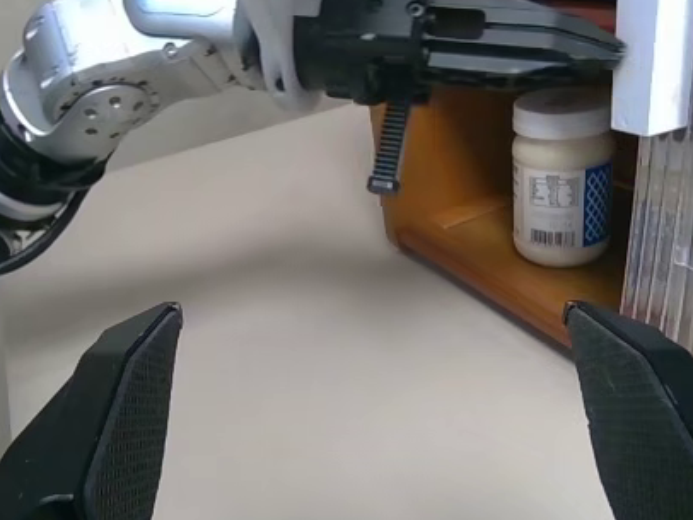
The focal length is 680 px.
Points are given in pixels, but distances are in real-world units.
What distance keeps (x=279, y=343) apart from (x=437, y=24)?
20.5 centimetres

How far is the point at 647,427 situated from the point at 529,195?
0.289 metres

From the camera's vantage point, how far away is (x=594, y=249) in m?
0.367

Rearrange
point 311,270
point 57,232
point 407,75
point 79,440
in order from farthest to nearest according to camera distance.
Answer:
point 311,270 → point 57,232 → point 407,75 → point 79,440

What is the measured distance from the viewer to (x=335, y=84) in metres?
0.250

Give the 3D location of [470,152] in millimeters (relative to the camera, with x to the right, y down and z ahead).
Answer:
(78, -68, 435)

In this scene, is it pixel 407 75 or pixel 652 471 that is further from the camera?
pixel 407 75

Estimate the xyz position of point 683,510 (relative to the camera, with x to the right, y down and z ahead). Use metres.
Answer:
(0.037, 0.027, 0.073)

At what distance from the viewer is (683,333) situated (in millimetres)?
268

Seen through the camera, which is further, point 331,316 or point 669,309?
point 331,316

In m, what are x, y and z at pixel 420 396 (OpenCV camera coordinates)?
(0.036, 0.067, 0.330)

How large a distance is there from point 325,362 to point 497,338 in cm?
9.4

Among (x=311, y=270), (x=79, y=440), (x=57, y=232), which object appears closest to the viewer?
(x=79, y=440)

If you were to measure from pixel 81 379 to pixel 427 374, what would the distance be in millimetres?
279

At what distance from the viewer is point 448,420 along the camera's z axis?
0.313 metres

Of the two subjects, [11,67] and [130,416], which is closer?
[130,416]

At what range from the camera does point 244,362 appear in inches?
14.80

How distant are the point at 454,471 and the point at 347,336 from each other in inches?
4.61

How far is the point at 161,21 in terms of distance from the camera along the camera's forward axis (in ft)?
0.874

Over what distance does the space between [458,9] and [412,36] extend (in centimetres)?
2.9

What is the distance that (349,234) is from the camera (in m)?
0.490

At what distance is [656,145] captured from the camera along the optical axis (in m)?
0.253

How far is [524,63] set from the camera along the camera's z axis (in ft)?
0.811
